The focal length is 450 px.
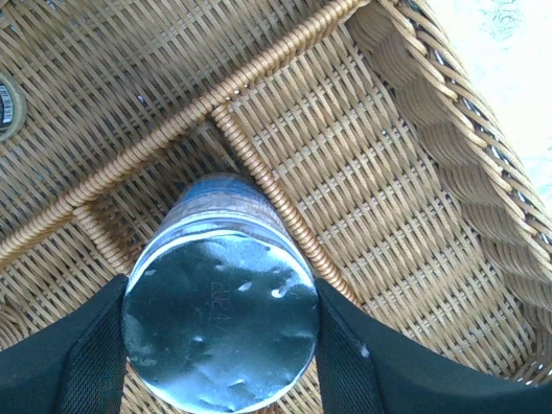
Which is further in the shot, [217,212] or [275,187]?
[275,187]

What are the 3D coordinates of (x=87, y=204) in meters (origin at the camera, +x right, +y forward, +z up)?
(-0.094, 0.216, 0.001)

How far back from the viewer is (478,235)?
29.2 cm

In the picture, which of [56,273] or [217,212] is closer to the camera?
[217,212]

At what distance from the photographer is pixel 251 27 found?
25.6 centimetres

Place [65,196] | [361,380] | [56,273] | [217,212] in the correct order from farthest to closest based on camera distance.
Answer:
[56,273], [65,196], [217,212], [361,380]

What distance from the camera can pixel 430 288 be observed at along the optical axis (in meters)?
0.294

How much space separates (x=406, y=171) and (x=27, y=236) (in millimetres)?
213

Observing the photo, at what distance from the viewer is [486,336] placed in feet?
0.996

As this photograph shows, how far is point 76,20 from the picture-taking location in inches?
9.55

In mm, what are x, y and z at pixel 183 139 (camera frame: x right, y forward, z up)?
(-55, 261, 39)

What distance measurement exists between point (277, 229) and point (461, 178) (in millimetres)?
159

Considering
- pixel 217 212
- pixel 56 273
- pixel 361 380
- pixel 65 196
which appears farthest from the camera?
pixel 56 273

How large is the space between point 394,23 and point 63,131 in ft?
0.611

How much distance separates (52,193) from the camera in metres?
0.260

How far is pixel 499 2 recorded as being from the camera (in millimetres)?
279

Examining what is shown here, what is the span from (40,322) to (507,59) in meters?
0.329

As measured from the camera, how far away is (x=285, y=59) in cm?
23.0

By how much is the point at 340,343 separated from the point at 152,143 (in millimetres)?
142

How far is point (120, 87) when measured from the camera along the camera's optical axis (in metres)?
0.252

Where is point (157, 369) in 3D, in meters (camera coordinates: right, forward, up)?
(-0.033, 0.119, -0.045)

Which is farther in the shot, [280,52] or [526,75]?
[526,75]

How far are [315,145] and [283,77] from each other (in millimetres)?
44
